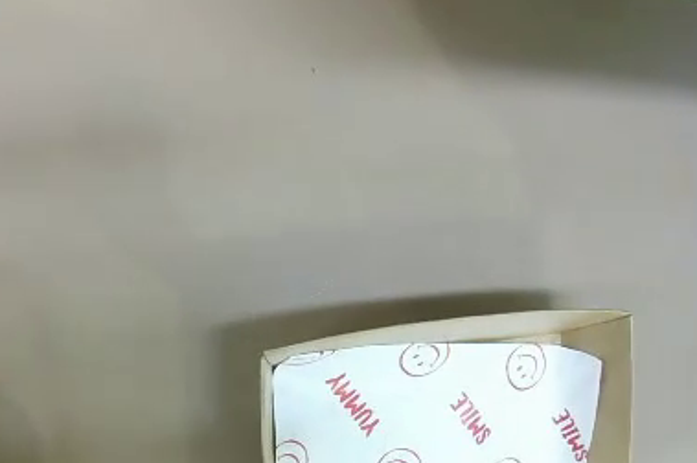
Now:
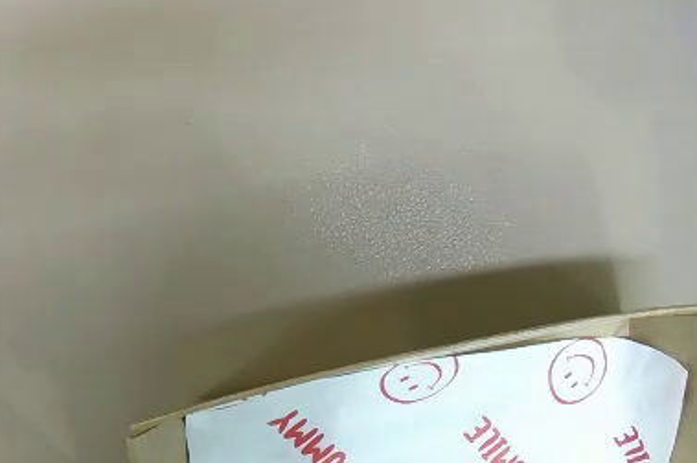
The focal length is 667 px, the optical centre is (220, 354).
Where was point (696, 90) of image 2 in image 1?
[606, 183]
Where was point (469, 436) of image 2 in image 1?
[454, 406]
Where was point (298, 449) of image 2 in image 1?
[342, 404]
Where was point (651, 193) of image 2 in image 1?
[573, 250]
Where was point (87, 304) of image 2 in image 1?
[210, 291]
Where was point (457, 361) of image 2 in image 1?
[449, 347]
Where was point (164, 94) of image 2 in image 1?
[275, 160]
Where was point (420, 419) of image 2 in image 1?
[423, 389]
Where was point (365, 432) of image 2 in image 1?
[387, 396]
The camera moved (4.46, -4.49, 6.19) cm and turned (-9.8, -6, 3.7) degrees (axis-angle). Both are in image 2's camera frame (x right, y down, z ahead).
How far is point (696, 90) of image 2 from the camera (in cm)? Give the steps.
Same point in image 1: (606, 183)
Lens distortion: too large to triangulate
Depth ≈ 12.9 cm
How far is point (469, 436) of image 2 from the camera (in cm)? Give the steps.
Same point in image 1: (454, 406)
Lens distortion: too large to triangulate
Depth ≈ 15.2 cm
